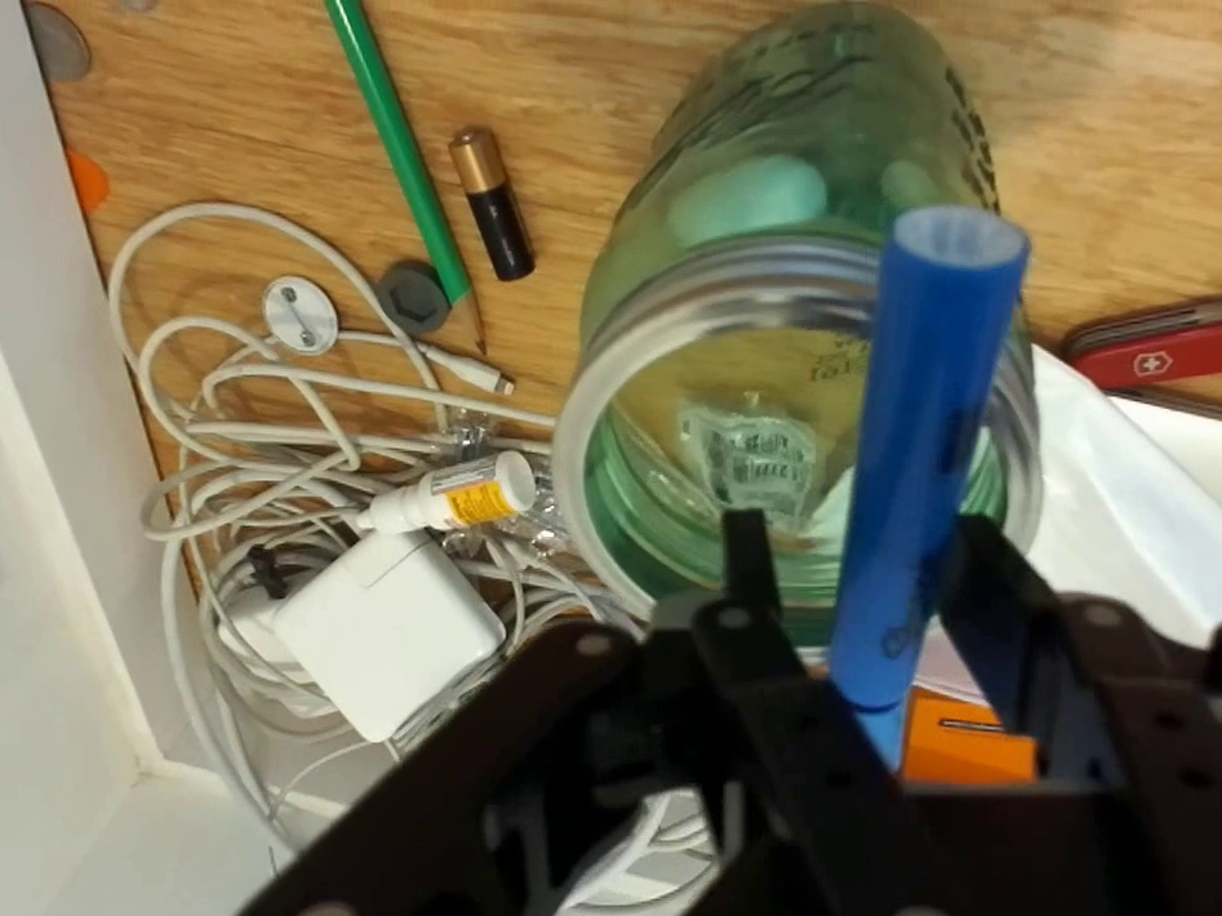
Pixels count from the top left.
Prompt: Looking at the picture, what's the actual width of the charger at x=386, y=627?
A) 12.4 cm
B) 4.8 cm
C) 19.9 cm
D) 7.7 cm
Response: D

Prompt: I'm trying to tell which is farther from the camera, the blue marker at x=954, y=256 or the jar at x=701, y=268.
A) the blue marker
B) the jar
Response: B

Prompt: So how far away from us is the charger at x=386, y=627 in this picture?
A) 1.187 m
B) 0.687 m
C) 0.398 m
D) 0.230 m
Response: C

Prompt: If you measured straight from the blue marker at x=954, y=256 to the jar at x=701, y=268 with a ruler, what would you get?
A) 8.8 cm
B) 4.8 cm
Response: B

